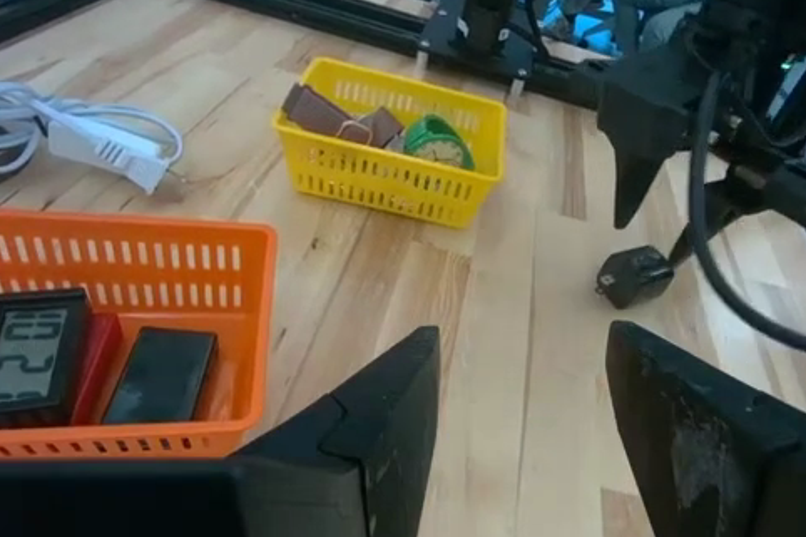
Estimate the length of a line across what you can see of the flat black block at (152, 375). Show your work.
Real span ≈ 3.7 cm
Edge pixels: (124, 366), (202, 392)
Apparent span = √((202 - 124)² + (392 - 366)²) = 82 px
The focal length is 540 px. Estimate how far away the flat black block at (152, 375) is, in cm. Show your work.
Depth = focal length × real span / apparent span = 540 × 3.7 / 82 = 24.4 cm
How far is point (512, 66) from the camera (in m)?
0.587
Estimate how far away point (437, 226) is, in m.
0.397
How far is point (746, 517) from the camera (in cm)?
6.2
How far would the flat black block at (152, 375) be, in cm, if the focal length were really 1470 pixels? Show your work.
Depth = focal length × real span / apparent span = 1470 × 3.7 / 82 = 66.3 cm
